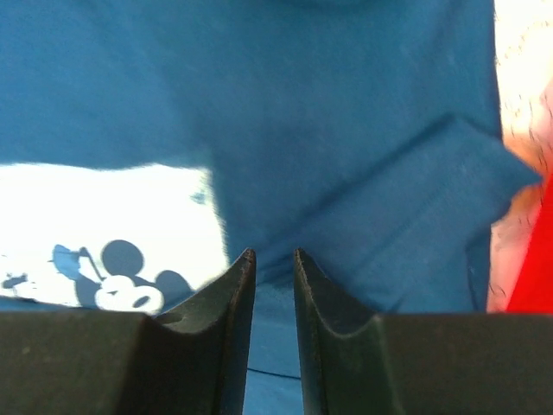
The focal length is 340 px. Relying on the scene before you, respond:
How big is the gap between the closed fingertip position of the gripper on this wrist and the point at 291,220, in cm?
2.7

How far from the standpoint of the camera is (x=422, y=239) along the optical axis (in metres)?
0.16

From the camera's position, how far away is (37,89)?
0.527 ft

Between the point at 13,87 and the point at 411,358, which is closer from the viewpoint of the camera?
the point at 411,358

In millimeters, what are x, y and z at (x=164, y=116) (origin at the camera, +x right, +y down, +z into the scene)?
(-52, -44, 158)

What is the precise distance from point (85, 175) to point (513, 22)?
0.20m

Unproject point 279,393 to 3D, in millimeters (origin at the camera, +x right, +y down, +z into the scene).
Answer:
(2, 117, 217)

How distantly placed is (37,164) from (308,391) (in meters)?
0.18

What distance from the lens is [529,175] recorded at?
12.9cm

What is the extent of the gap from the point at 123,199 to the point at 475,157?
0.17 meters

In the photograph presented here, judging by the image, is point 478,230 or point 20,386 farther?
point 478,230

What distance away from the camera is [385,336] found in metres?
0.04

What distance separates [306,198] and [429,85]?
7.2 centimetres

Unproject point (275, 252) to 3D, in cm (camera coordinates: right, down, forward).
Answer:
(-0.1, 2.2, 17.6)

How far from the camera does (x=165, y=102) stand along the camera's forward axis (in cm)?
15.6

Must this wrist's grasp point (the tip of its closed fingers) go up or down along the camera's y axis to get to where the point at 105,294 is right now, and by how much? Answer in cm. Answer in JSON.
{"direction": "down", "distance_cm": 3.1}

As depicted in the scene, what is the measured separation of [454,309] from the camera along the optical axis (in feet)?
0.57

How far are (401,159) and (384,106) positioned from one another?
0.077 feet

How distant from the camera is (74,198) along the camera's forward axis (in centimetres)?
18.2

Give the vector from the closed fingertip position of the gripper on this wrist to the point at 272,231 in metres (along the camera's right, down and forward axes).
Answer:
(-0.001, -0.009, 0.025)

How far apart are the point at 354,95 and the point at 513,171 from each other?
0.07 meters

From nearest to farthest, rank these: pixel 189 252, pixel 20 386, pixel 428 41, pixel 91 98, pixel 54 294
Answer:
pixel 20 386 → pixel 428 41 → pixel 91 98 → pixel 189 252 → pixel 54 294

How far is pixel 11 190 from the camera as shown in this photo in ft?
0.61

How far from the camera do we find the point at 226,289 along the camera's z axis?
0.318 ft

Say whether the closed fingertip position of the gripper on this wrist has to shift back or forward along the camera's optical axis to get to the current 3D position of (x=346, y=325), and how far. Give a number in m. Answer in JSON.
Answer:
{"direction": "back", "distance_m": 0.080}

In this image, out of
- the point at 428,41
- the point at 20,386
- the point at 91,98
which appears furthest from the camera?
the point at 91,98

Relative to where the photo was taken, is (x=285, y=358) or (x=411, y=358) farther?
(x=285, y=358)
